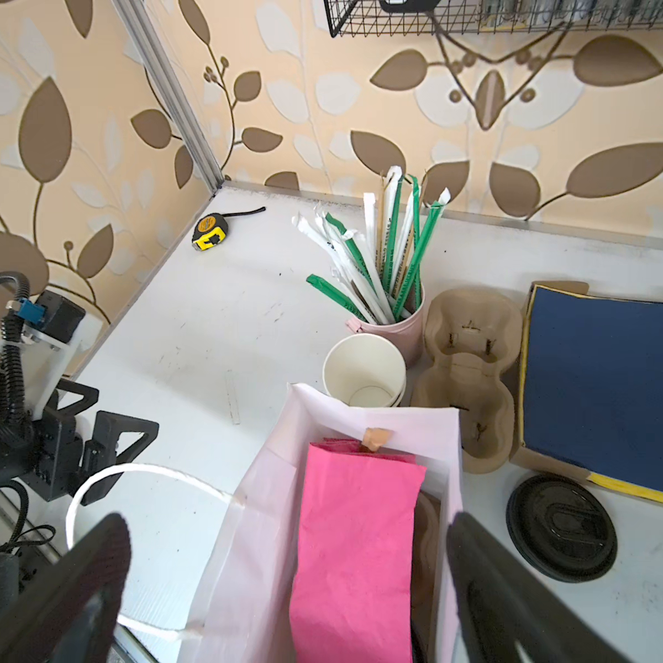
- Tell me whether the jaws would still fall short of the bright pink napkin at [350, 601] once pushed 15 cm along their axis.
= no
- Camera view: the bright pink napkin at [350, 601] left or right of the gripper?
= right
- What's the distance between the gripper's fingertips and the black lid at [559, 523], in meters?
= 0.394
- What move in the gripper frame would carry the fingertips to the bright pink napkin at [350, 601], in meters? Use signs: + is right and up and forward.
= 0.047, -0.196, 0.093
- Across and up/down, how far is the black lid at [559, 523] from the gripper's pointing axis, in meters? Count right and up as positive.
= 0.264, -0.230
